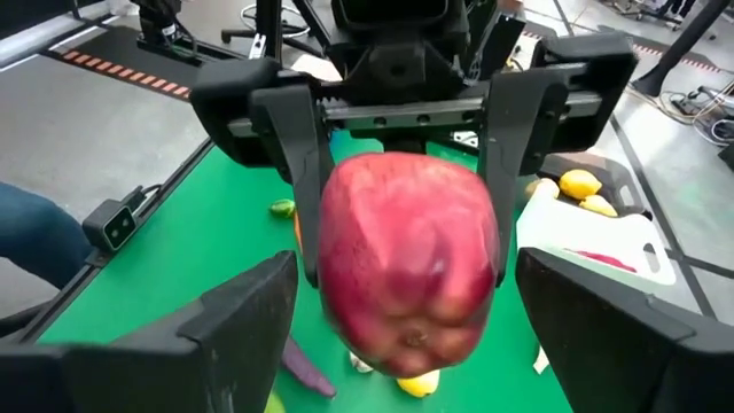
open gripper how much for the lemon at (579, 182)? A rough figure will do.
Roughly 0.06 meters.
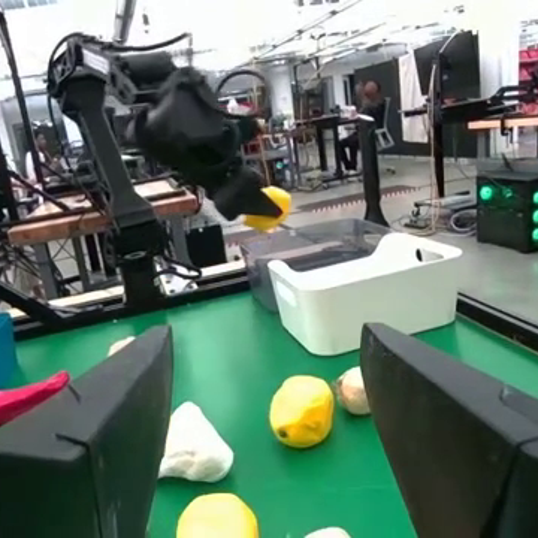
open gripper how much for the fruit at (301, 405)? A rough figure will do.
Roughly 0.05 meters.
